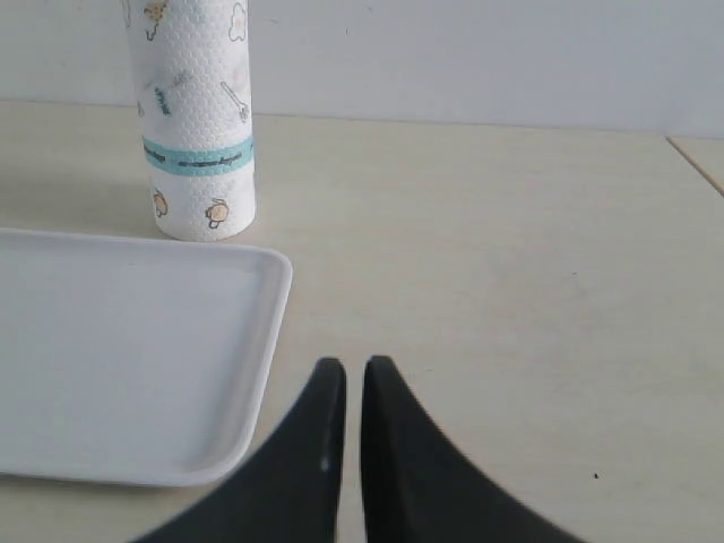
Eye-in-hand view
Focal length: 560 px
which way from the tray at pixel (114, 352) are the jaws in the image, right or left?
Right

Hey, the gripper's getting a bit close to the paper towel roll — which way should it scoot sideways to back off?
Right

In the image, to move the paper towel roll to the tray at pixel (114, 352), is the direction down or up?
Down

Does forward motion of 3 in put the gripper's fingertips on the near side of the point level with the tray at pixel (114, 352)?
Yes

